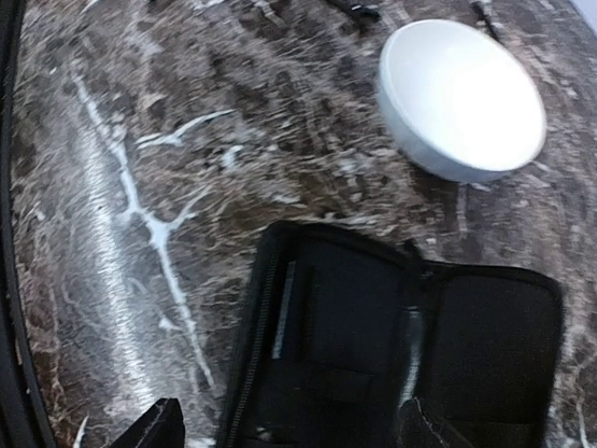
> Is the point at 578,100 farther from the camera than the point at 553,221, or is it the other way around?
The point at 578,100.
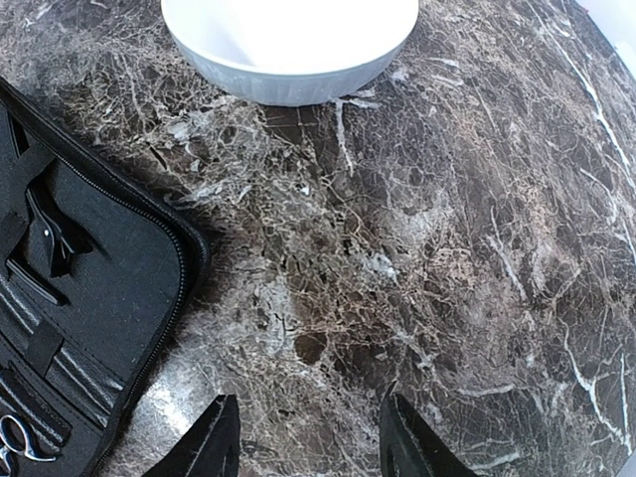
> Is the point at 523,74 farther from the camera than the point at 157,365, or is it the other way around?
The point at 523,74.
